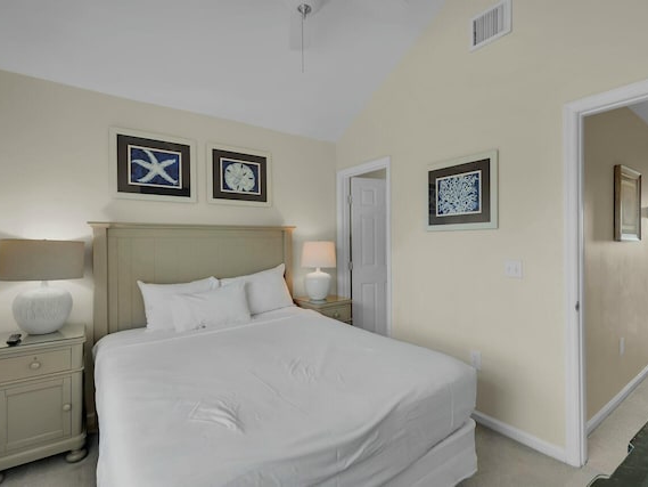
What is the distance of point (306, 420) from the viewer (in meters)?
1.28

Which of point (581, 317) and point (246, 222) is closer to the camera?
point (581, 317)

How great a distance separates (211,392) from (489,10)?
299cm

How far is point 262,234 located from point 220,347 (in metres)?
1.49

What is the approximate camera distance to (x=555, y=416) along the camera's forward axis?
2.13m

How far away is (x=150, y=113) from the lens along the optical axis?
2971 millimetres

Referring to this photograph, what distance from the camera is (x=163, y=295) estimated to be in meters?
2.65

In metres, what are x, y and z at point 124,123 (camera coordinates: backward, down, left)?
(-2.85, -0.96, 1.59)

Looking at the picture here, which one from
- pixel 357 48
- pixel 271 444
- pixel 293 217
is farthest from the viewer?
pixel 293 217

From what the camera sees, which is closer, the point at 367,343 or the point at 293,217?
the point at 367,343

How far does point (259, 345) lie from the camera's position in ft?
7.09

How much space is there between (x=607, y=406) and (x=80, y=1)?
15.1 ft

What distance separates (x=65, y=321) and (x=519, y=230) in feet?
10.3

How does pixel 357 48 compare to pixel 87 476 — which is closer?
pixel 87 476

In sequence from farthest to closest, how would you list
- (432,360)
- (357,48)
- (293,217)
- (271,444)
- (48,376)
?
(293,217) > (357,48) > (48,376) > (432,360) > (271,444)

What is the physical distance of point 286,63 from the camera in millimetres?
2991

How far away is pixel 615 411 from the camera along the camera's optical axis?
2655mm

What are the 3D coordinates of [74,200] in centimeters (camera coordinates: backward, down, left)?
(-265, -32, 185)

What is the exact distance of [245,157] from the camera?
135 inches

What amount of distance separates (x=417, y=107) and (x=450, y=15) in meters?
0.71

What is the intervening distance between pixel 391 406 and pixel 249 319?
5.36ft

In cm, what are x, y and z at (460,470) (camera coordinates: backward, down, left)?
(-171, 112, -68)

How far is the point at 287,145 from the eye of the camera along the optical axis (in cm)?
370
